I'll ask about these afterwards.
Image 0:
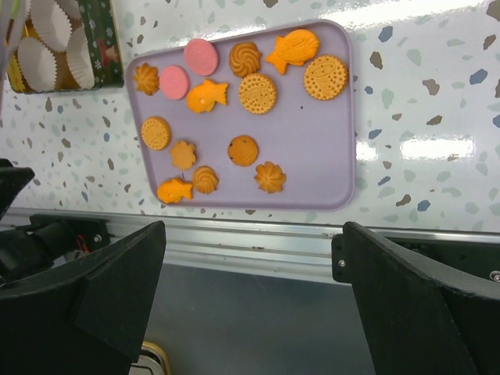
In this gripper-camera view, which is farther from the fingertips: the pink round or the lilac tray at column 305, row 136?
The pink round
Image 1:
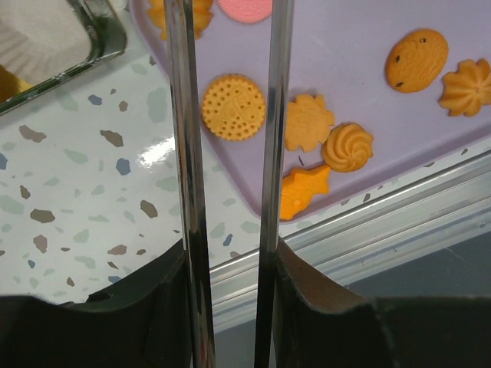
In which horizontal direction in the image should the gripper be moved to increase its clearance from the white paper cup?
Right
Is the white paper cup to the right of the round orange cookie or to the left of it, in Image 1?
Left
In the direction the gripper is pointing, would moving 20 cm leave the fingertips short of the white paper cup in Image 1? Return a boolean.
False
